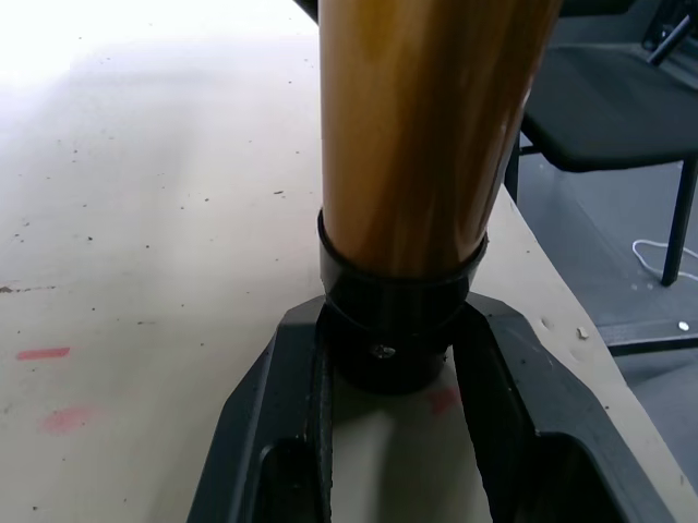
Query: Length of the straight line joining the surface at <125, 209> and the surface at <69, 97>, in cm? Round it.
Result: about 9 cm
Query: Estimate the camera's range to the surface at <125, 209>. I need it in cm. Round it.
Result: about 14 cm
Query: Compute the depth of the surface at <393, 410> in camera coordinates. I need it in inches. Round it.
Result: about 4 in
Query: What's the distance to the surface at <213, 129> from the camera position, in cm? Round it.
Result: about 17 cm
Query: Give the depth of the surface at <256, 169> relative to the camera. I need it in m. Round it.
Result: about 0.16 m
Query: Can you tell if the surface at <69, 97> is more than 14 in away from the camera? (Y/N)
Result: N
